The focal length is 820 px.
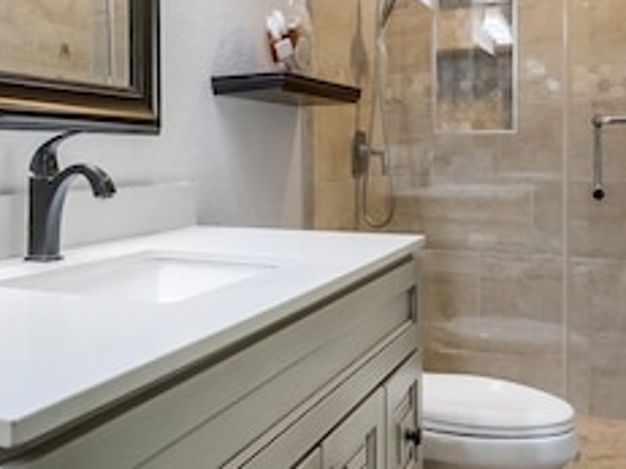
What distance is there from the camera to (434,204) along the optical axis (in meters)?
3.19

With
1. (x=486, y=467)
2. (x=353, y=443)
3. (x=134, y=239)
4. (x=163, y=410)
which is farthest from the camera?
(x=486, y=467)

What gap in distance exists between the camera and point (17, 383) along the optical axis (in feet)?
1.98

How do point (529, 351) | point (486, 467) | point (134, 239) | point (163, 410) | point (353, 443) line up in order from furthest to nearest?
point (529, 351), point (486, 467), point (134, 239), point (353, 443), point (163, 410)

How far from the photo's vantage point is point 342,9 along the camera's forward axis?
2.80 metres

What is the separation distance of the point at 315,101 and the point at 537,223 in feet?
3.90

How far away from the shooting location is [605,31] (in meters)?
2.96

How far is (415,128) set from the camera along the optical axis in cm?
317

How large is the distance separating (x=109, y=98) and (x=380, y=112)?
68.0 inches

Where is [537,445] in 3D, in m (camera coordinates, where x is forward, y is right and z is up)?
(1.92, 0.49, -0.46)

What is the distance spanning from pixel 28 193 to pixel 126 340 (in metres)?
0.64

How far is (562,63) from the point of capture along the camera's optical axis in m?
3.02

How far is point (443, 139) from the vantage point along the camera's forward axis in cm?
316

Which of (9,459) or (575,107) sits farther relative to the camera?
(575,107)

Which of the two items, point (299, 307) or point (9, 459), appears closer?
point (9, 459)

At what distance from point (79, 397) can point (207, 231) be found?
113 cm

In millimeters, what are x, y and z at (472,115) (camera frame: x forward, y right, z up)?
(3124, 588, 457)

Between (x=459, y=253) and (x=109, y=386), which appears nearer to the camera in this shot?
(x=109, y=386)

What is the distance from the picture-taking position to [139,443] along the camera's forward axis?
702 millimetres

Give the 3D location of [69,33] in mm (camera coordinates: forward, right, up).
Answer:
(1418, -441, 361)

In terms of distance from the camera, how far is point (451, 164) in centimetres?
316

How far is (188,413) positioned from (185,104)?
3.76 feet

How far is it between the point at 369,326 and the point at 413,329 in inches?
12.3
